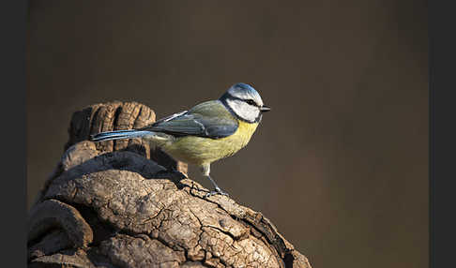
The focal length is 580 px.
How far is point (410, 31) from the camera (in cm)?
37.8
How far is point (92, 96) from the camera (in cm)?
43.2
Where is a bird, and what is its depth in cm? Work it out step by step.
Location: (205, 129)
Opposite edges: (94, 141), (270, 109)
Size in the image = √((270 - 94)² + (141 - 109)²) = 179 px
True size ≈ 11.5 cm
Depth = focal length × true size / size in the image = 580 × 11.5 / 179 = 37.3 cm
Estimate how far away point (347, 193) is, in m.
0.430
